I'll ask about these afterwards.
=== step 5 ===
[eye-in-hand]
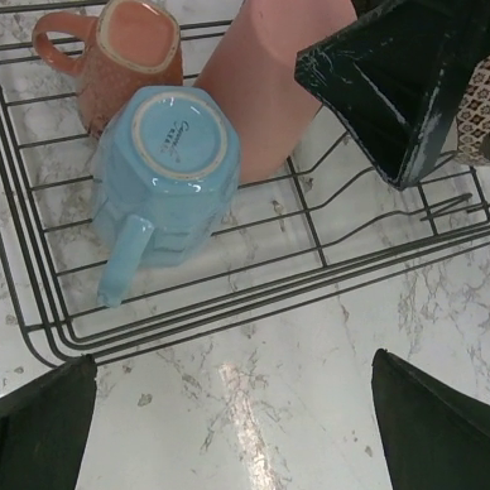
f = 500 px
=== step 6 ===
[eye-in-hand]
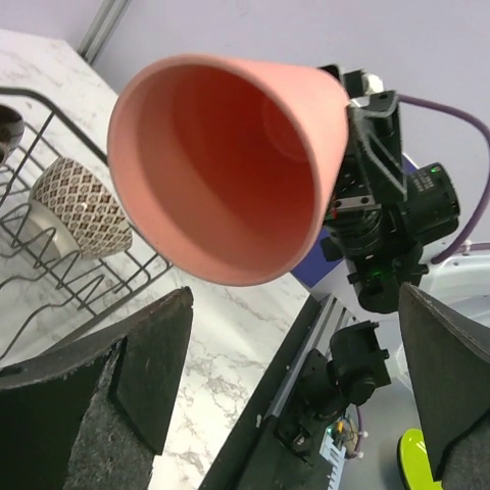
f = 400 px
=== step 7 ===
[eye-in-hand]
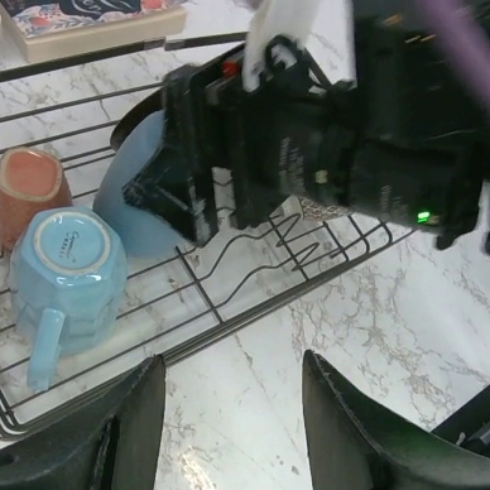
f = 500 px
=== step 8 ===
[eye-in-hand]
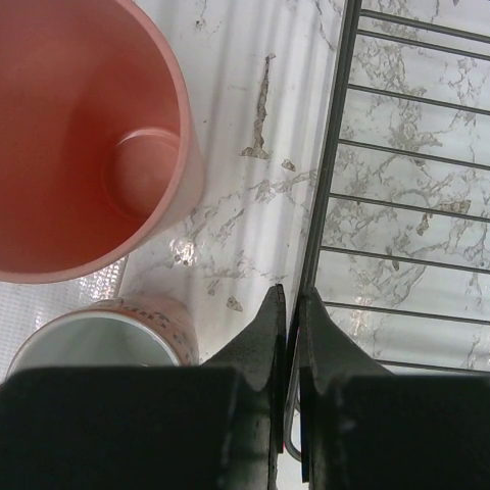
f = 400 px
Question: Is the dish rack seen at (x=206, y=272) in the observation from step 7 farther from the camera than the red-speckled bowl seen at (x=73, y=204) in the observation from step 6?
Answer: Yes

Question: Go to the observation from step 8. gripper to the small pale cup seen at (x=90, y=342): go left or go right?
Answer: Left

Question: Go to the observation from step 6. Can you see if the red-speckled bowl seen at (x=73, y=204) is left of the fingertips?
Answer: Yes

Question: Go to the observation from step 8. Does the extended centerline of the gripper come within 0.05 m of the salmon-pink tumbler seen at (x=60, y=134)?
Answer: No

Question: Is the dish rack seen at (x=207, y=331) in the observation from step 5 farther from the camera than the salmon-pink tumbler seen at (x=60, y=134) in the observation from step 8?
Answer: Yes

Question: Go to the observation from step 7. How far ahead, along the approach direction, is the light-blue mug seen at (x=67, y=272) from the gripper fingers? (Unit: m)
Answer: Approximately 0.132 m

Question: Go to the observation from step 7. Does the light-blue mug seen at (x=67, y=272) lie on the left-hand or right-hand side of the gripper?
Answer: Left

